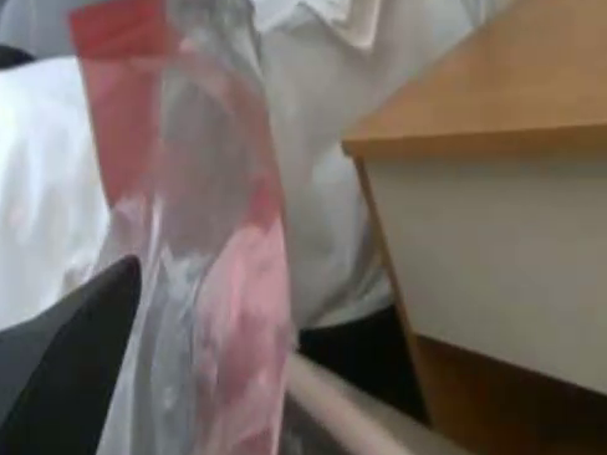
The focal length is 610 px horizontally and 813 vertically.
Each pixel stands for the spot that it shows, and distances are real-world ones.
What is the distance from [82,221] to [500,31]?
407 millimetres

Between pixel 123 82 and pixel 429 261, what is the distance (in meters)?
0.39

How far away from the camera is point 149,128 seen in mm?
160

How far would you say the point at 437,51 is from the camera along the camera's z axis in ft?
2.32

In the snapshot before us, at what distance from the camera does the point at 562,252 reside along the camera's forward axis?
39.4 centimetres

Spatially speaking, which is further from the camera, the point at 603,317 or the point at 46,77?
the point at 46,77

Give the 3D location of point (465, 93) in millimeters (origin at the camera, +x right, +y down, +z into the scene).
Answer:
(130, -80, 471)

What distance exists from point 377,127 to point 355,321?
187mm

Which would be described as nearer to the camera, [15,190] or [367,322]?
[15,190]

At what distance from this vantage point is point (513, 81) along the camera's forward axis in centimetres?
43.9

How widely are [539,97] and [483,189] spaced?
6.6 cm

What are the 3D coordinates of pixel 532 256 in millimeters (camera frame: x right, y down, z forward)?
(162, 15, 418)

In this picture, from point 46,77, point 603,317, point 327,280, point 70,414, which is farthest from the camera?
point 327,280

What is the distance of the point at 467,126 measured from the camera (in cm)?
41.1

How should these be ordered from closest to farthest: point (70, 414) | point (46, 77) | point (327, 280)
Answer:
point (70, 414) → point (46, 77) → point (327, 280)

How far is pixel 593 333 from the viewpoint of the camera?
402mm

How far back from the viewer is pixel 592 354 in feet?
1.34

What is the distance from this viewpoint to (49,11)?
0.69 m

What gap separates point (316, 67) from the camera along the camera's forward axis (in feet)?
2.07

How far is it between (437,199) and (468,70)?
103 millimetres

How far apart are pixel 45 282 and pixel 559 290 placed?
0.34 metres

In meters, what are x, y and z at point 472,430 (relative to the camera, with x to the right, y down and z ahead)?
(0.179, 0.161, 0.633)

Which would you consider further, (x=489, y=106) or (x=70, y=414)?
(x=489, y=106)
